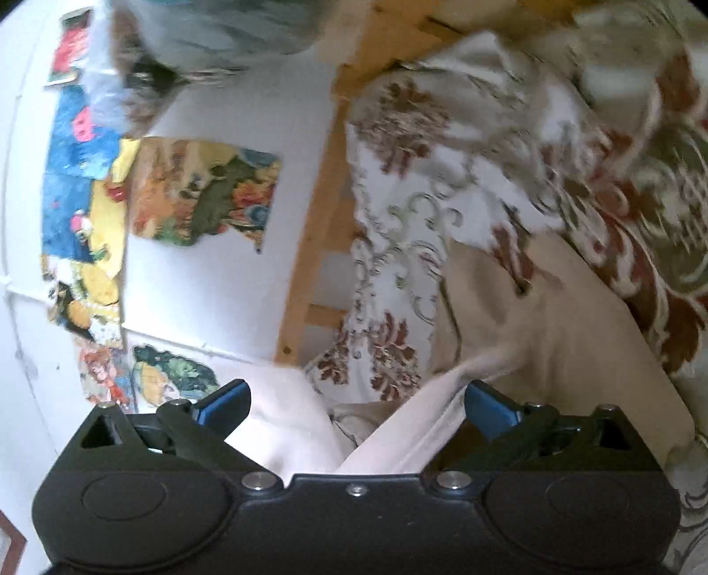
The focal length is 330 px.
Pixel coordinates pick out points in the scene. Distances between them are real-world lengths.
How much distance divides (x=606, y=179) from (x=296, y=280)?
0.688 meters

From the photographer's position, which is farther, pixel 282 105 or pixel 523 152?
pixel 282 105

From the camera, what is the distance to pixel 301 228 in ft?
2.531

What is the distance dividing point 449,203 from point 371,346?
12.36 inches

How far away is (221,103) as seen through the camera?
644 mm

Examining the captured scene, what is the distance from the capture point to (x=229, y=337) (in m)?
0.860

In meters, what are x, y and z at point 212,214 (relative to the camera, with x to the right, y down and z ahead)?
(-0.343, -0.180, 0.740)

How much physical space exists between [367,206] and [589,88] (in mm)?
427

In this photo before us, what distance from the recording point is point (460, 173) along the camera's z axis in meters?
0.349

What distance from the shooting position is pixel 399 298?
0.516m

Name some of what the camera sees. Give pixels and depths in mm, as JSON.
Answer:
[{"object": "white floral sheet", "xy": [398, 247], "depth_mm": 509}, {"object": "white wall", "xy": [212, 287], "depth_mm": 807}]

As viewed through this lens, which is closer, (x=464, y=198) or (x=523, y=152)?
(x=523, y=152)

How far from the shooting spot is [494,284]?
0.933ft

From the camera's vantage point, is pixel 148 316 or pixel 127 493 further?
pixel 148 316

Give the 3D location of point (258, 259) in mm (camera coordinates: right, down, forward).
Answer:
(-234, -70, 793)

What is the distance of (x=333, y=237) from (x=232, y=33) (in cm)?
48.8

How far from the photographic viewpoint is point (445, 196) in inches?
14.81

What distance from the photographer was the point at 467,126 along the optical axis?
33.7cm
